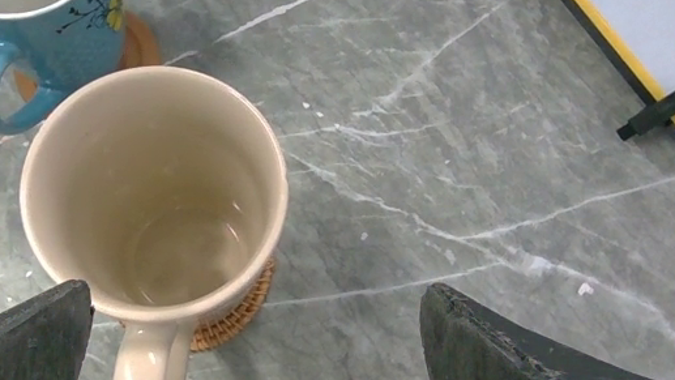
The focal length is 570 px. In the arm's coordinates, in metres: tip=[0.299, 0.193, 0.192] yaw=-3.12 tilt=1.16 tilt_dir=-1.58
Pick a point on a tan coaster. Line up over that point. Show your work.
Tan coaster: pixel (137, 45)
Where the gripper would land: (246, 350)
Offset right in the picture ≈ -0.074 m
Offset up in the picture ≈ 0.193 m
Picture right, in the arm's axes = (cos(yaw), sin(yaw)) = (cos(-3.12), sin(-3.12)) = (-1.000, -0.022)
Picture up, in the arm's axes = (-sin(yaw), cos(yaw)) = (0.022, -1.000)
Move = offset right × picture right + offset up × picture up = -0.074 × (-1.000, -0.022) + 0.193 × (0.022, -1.000) = (0.078, -0.191) m
New position = tip + move = (0.299, 0.193) + (0.078, -0.191) = (0.377, 0.002) m
Distance to move = √(0.078² + (-0.191)²) = 0.206 m
Lined up before moving (within 0.02 m)? 0.206 ≥ 0.02, so no
